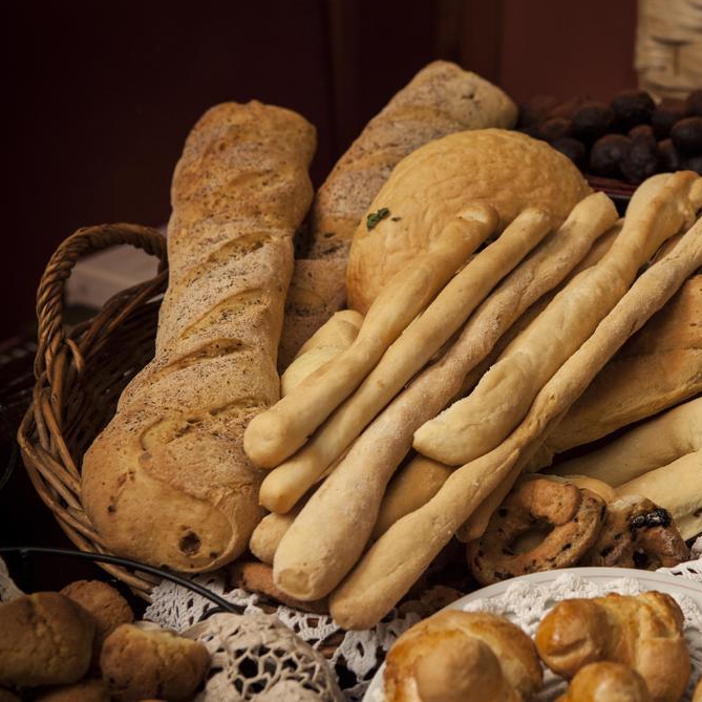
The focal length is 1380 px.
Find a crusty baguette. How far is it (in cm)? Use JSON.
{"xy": [208, 347], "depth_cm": 79.8}
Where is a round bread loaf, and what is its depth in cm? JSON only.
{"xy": [446, 192], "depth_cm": 87.6}
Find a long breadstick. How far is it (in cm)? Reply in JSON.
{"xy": [523, 443], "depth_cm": 72.9}
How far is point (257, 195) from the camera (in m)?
0.931
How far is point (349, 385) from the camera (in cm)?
72.5
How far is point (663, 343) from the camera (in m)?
0.825
